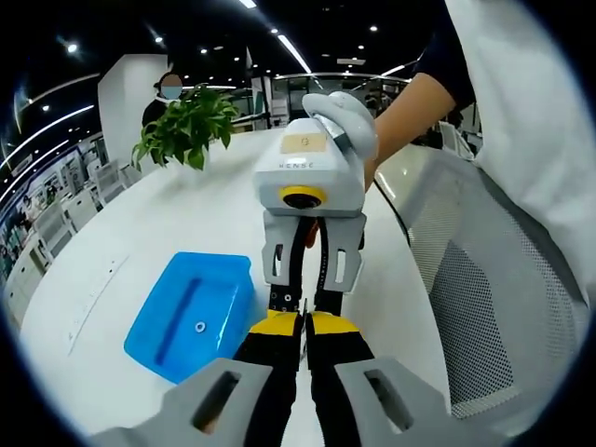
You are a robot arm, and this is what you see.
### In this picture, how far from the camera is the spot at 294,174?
10.0 centimetres.

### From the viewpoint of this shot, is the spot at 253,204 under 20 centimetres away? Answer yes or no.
No.

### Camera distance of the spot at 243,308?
20.8 centimetres.

